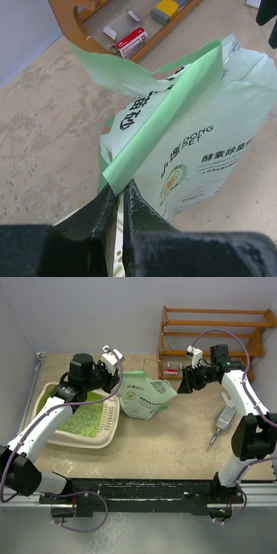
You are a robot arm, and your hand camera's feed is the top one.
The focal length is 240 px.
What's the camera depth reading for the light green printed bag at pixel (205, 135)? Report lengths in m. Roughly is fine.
0.21
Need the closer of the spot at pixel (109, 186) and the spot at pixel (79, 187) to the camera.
spot at pixel (109, 186)
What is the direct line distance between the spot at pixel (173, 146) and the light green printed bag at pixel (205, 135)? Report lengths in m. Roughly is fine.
0.04
